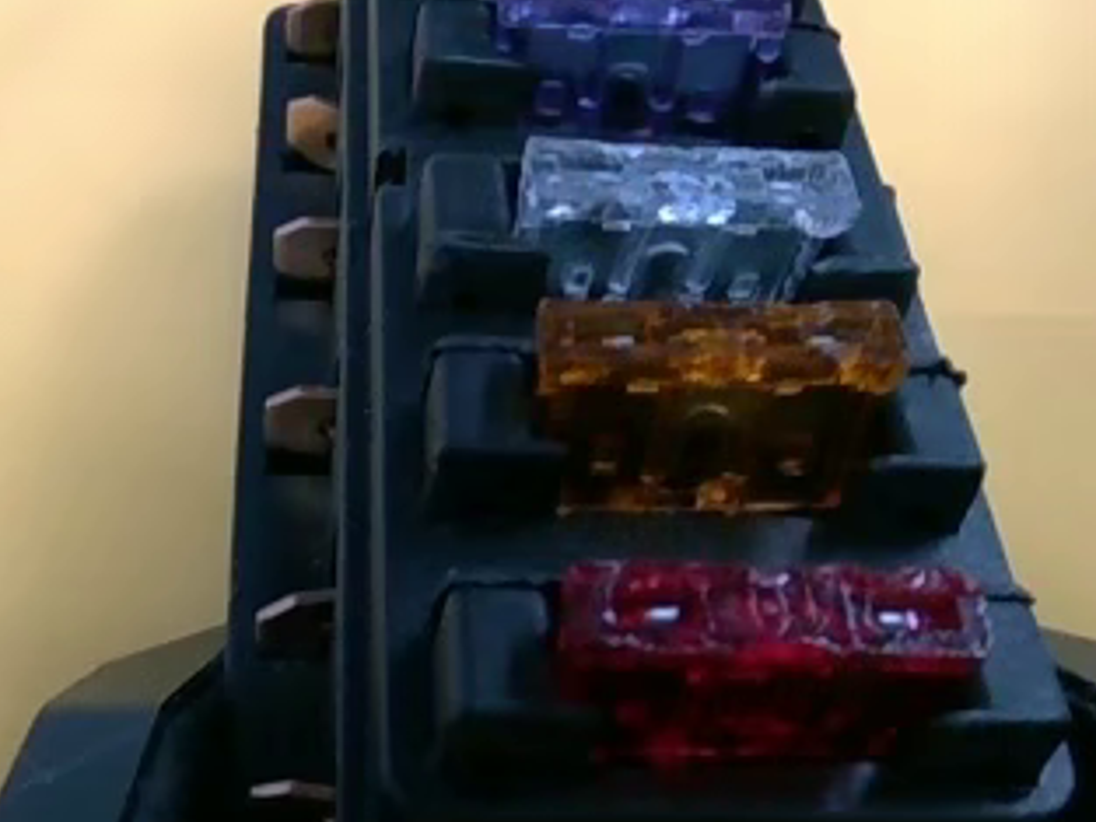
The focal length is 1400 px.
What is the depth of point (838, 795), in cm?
6.8
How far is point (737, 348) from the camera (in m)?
0.07
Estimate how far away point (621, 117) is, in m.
0.10
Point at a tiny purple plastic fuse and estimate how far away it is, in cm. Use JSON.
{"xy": [642, 50], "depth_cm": 9.7}
